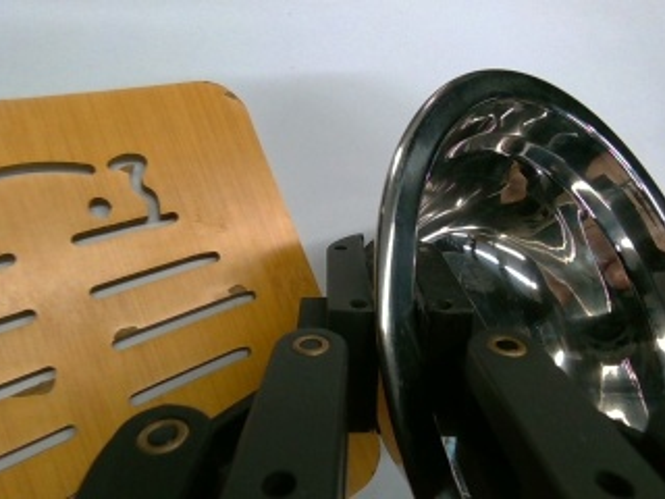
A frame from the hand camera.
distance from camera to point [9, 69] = 13.0 centimeters.
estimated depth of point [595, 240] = 17.3 centimeters.
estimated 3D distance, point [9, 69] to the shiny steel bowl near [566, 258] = 19.7 centimeters.
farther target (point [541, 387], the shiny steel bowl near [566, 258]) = The shiny steel bowl near [566, 258].
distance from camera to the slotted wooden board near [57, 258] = 11.9 centimeters.
